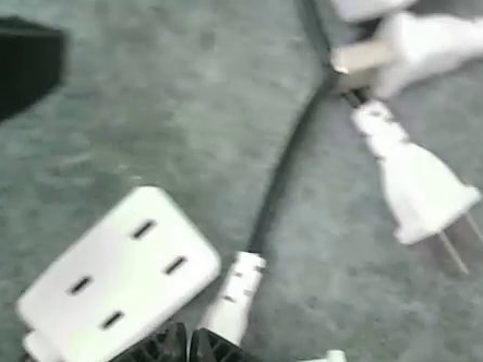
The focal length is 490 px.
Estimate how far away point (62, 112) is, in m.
0.15
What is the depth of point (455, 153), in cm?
15.0
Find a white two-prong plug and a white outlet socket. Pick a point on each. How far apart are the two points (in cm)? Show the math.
White two-prong plug: pixel (230, 296), depth: about 15.0 cm
White outlet socket: pixel (120, 277), depth: about 13.6 cm
Offset in the image plane: about 3.1 cm
Depth offset = 15.0 - 13.6 = 1.4 cm
Total distance = sqrt(offset in the image plane^2 + depth offset^2) = sqrt(3.1^2 + 1.4^2) = 3.4 cm
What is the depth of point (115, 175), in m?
0.15
